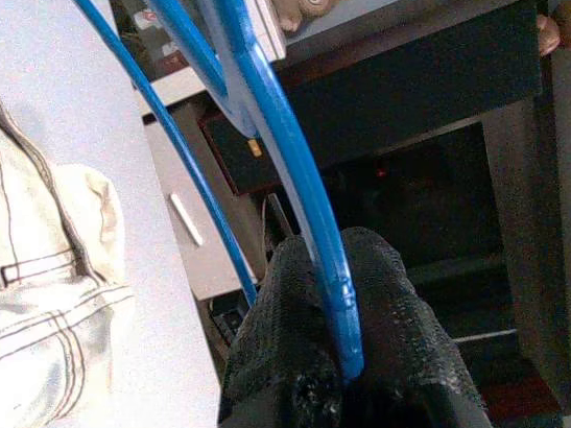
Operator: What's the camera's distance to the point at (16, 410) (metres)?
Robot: 0.153
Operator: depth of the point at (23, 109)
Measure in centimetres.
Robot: 36.1
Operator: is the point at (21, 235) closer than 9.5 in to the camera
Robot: Yes
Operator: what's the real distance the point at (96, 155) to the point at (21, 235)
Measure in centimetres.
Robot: 27.7
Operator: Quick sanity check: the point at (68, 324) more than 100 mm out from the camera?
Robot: Yes
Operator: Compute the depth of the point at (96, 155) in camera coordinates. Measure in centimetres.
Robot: 44.7
